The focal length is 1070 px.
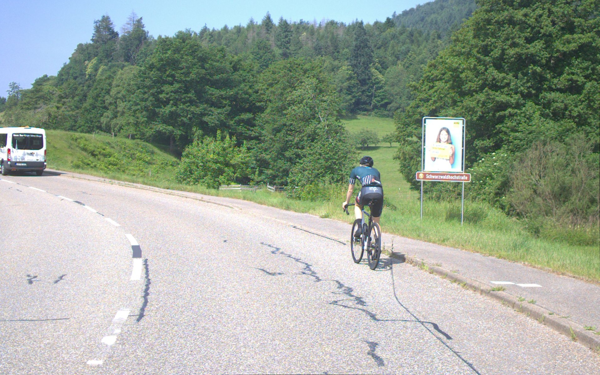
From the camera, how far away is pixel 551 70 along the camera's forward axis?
73305 millimetres

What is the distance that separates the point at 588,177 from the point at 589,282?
2093 inches

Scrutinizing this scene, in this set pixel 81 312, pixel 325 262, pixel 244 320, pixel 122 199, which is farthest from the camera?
pixel 122 199

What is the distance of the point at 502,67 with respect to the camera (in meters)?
75.5

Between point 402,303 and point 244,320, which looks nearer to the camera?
point 244,320

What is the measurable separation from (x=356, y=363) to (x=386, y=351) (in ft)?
2.11

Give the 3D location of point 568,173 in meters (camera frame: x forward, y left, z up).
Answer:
(64.43, -16.30, 0.61)

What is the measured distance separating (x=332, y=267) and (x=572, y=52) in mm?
60581

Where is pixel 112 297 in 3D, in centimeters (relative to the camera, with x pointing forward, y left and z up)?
(1260, 218, -133)

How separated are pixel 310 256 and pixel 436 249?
259 cm

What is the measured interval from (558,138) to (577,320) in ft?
208

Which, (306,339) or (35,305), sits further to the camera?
(35,305)

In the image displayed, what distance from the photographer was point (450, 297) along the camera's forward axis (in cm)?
1282

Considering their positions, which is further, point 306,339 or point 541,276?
point 541,276

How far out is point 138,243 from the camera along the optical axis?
2078 cm

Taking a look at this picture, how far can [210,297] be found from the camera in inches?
499

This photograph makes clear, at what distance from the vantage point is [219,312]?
11311 millimetres

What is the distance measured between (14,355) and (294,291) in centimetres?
494

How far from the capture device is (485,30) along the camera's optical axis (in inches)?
3089

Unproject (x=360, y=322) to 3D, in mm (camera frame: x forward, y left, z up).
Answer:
(10743, -631, -1387)

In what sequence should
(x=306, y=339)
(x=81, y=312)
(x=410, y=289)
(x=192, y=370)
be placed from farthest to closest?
(x=410, y=289) → (x=81, y=312) → (x=306, y=339) → (x=192, y=370)

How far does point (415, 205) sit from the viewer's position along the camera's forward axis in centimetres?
2889

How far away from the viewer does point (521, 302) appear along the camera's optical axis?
11.6m
